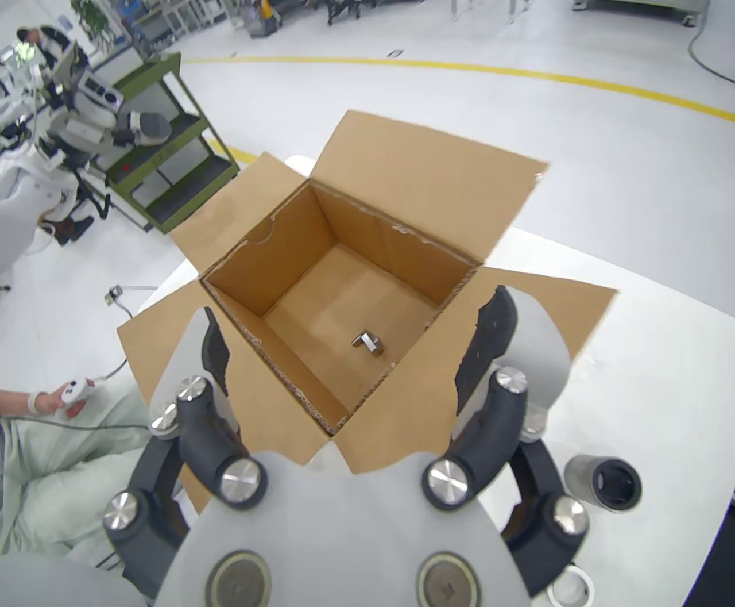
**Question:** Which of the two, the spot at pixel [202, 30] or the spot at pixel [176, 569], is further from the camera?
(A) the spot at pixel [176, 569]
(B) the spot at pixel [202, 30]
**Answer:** (B) the spot at pixel [202, 30]

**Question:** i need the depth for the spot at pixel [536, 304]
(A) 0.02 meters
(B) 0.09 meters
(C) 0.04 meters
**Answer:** (B) 0.09 meters

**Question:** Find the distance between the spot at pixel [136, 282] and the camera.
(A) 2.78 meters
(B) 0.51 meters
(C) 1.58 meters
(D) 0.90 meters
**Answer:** (C) 1.58 meters

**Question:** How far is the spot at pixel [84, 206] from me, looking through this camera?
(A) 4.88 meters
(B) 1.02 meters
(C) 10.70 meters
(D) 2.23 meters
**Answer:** (D) 2.23 meters

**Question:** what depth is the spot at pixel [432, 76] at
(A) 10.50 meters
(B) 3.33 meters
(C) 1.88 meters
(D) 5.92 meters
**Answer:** (C) 1.88 meters

